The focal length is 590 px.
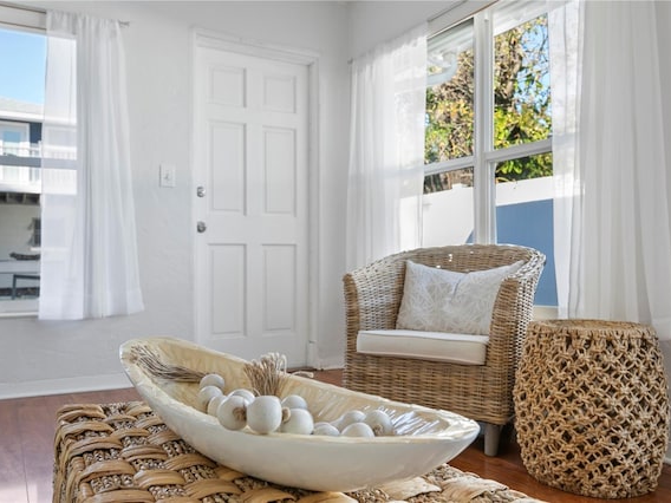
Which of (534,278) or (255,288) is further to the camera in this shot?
(255,288)

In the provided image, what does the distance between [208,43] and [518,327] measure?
2.55 metres

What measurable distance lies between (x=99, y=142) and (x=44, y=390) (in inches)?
52.0

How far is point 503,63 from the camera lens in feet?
9.72

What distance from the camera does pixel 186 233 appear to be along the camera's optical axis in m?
3.47

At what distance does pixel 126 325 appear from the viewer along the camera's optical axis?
3.29 meters

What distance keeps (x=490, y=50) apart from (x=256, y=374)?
8.54ft

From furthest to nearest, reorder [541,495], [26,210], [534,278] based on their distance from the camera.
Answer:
[26,210] > [534,278] > [541,495]

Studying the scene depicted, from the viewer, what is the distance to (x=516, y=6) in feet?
9.42

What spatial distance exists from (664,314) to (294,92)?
8.80ft

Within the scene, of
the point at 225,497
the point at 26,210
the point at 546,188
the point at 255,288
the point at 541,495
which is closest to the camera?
the point at 225,497

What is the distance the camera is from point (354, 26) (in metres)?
3.96

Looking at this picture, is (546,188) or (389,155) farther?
(389,155)

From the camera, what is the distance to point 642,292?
2.08 metres

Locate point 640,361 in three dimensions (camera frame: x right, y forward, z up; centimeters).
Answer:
(90, 175, -33)

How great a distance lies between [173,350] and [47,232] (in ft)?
7.30

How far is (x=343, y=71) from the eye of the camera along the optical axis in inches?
157

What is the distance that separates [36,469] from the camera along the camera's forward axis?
197 centimetres

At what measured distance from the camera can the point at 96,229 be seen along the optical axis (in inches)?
121

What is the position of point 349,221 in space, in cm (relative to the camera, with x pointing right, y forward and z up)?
(9, 375, 19)

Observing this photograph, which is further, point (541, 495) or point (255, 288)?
point (255, 288)

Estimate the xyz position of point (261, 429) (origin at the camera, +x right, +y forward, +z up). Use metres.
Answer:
(-0.08, 0.64, -0.19)

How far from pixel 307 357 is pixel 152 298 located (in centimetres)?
110
